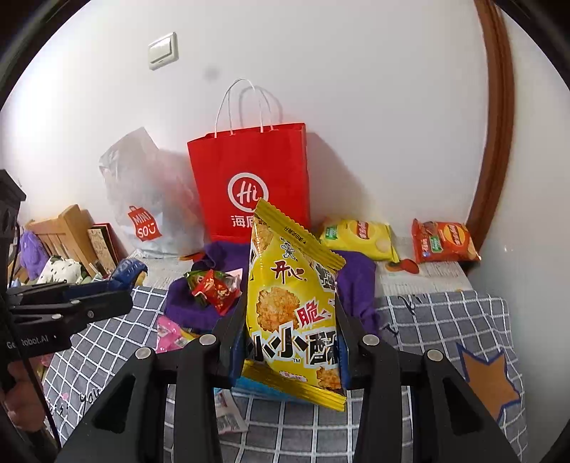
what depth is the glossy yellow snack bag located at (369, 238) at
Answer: Maybe 0.460 m.
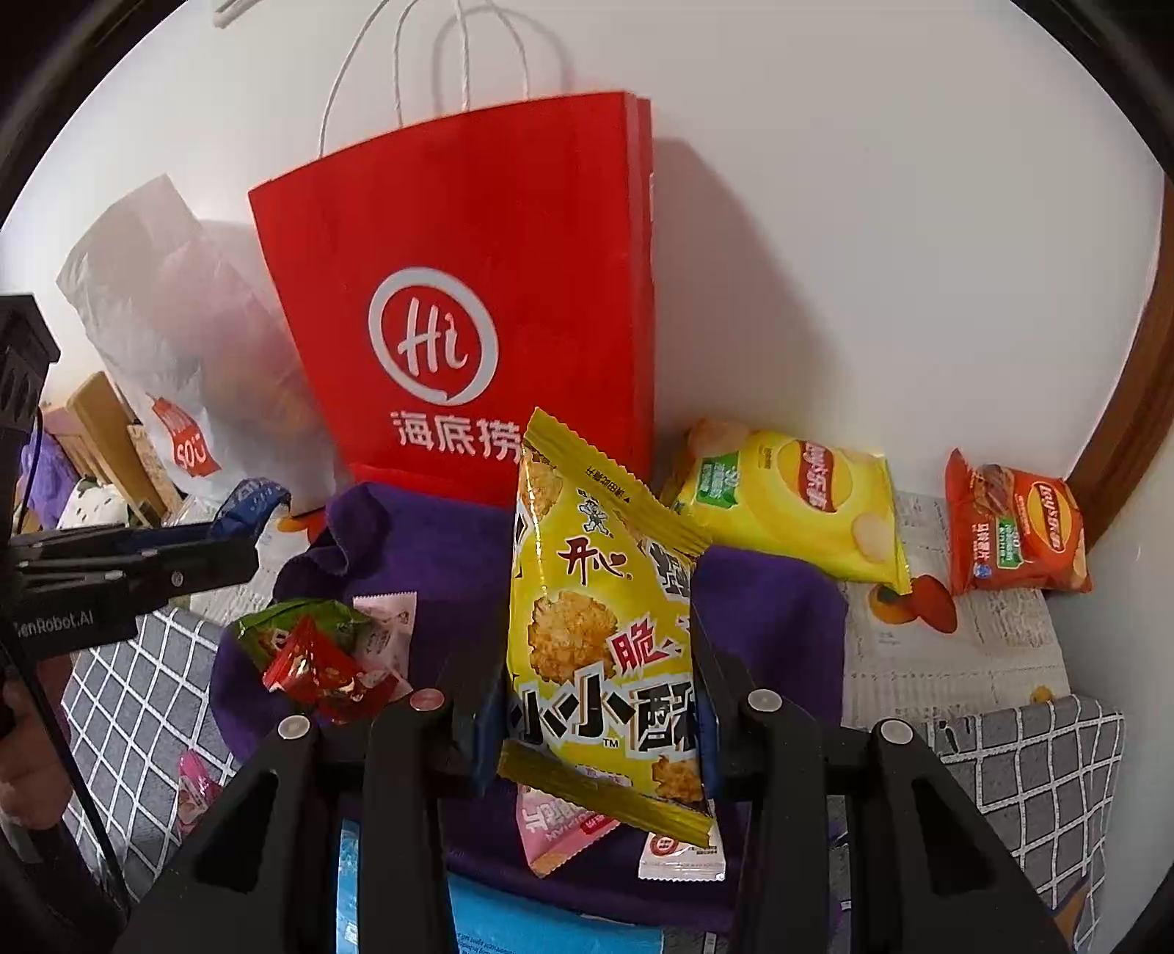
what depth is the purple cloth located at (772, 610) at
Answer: Maybe 0.245 m.
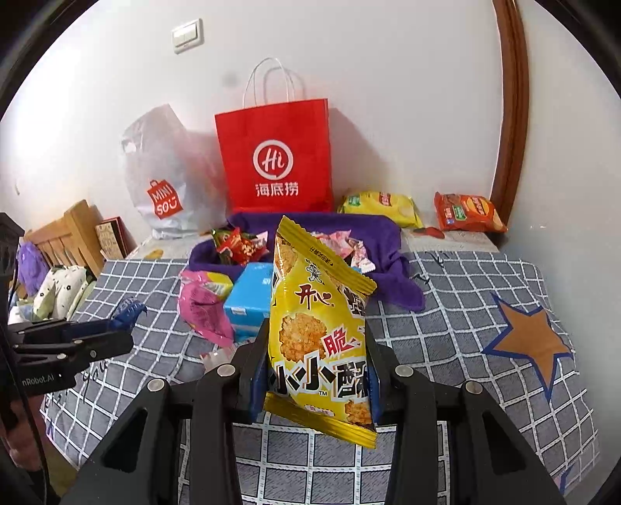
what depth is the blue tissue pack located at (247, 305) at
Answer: Maybe 0.254 m.
